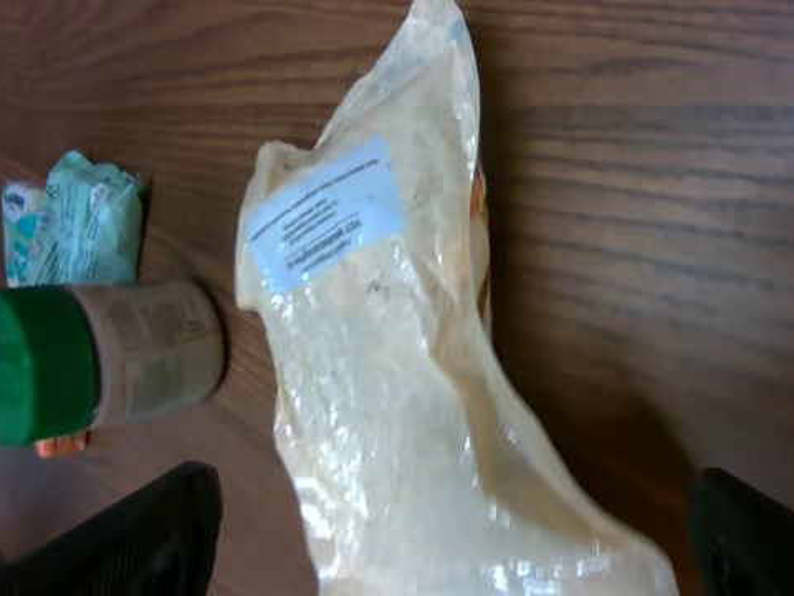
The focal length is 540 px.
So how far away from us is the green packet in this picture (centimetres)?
around 30.3 centimetres
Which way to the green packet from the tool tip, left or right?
left
